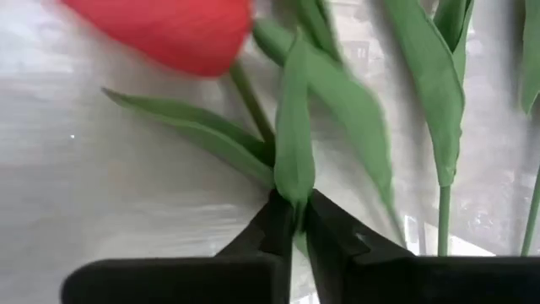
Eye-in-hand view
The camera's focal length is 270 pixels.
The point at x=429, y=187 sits 142 millimeters from the camera.
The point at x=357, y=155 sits 119 millimeters from the camera.
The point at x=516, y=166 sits 173 millimeters from the camera.
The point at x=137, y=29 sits 76 millimeters from the camera.
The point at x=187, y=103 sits 89 millimeters from the camera.
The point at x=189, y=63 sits 83 millimeters from the camera.
